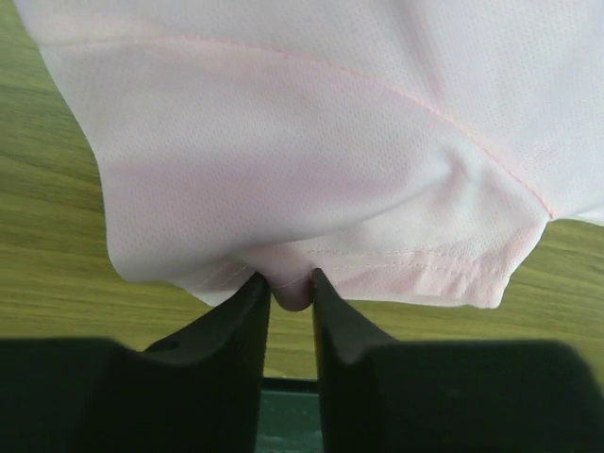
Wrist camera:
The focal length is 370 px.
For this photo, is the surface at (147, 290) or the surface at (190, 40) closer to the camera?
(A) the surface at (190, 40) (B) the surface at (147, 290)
A
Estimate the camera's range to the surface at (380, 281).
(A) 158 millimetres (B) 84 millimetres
A
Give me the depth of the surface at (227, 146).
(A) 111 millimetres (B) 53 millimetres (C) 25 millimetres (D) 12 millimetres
A
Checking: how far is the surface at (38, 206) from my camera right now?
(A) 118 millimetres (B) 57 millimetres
A
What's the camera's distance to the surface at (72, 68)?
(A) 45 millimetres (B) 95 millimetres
B
